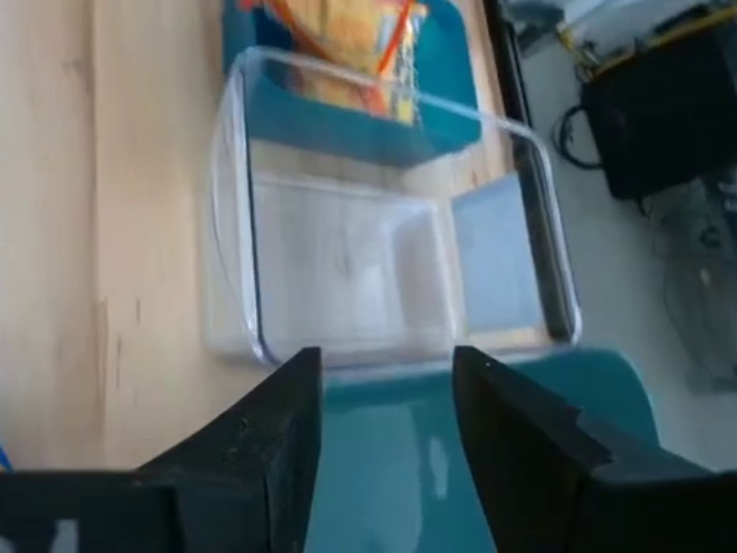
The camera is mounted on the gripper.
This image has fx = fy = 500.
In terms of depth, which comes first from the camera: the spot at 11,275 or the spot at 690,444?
The spot at 11,275.
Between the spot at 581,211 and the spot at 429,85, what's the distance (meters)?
1.83 m.
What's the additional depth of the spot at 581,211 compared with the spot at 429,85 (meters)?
1.64 m.
